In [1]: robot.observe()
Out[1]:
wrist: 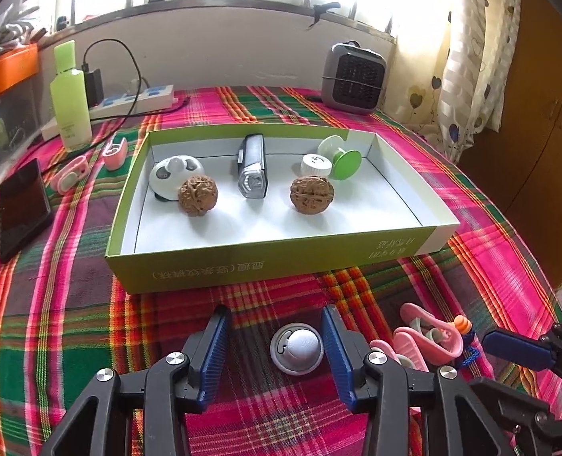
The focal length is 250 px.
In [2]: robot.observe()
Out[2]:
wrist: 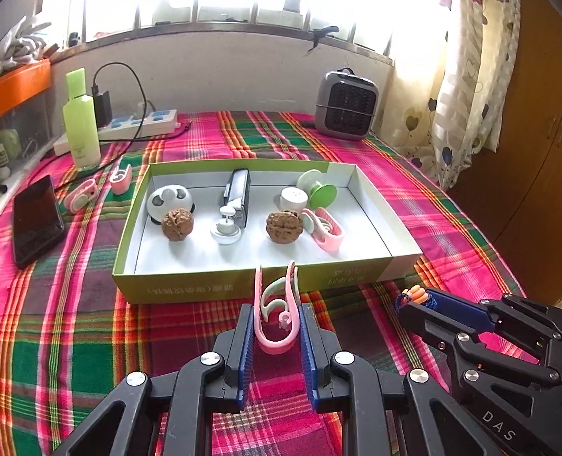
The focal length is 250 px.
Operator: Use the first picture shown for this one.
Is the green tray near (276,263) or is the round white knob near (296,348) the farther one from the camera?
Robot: the green tray
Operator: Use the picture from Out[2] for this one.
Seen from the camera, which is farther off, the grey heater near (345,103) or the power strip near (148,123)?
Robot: the grey heater
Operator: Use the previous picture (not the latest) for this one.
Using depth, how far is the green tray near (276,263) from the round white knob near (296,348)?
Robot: 47 millimeters
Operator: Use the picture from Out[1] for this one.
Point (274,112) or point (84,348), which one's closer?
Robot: point (84,348)
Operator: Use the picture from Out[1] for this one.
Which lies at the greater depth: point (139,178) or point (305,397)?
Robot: point (139,178)
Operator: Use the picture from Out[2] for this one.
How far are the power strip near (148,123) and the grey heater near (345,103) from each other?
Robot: 355 millimeters
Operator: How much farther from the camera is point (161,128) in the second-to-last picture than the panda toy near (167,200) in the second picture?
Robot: 59 millimeters
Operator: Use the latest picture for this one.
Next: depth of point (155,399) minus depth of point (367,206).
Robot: -213 millimeters
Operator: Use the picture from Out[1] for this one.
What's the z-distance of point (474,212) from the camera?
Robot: 252 millimeters
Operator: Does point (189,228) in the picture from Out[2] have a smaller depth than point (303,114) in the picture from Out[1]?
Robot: yes
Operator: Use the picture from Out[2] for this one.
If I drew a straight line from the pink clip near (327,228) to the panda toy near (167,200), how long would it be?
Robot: 149 millimeters
